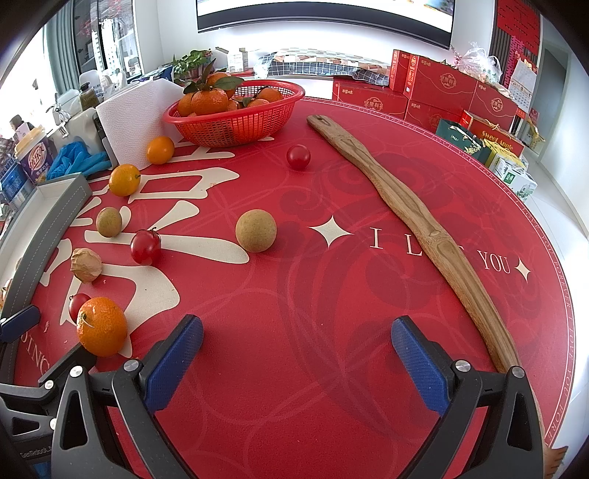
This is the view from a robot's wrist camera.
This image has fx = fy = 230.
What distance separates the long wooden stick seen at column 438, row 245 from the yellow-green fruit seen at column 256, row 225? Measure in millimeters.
It comes to 121 millimetres.
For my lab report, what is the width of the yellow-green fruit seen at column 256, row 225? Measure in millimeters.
Just about 24 millimetres.
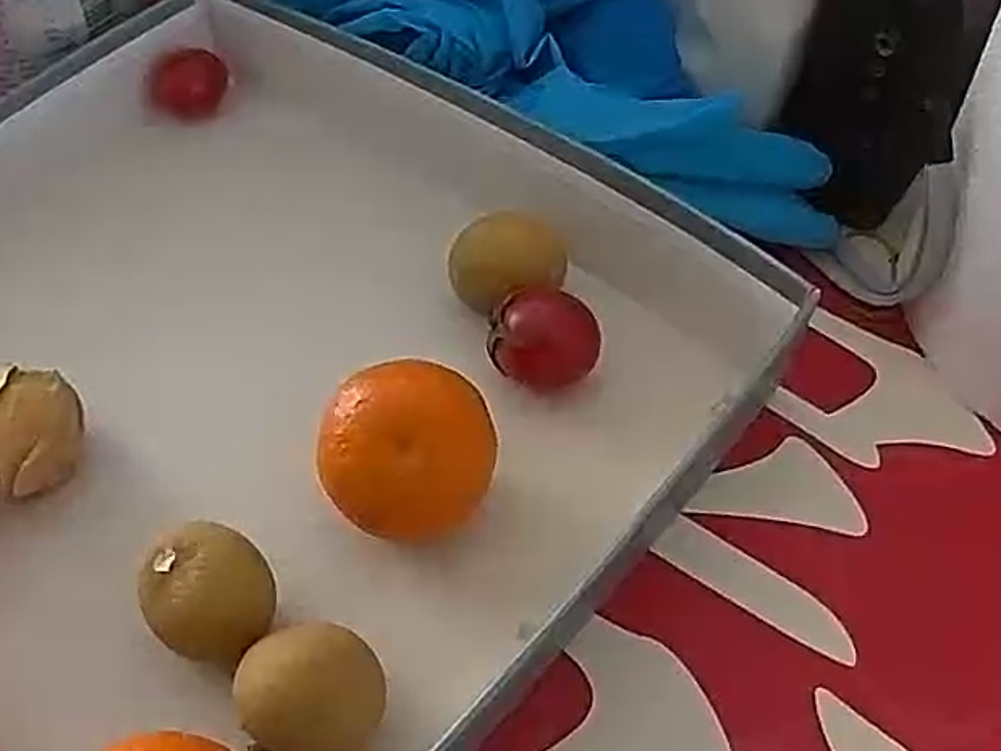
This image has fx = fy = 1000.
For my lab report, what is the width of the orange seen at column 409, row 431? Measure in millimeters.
Just about 34 millimetres.
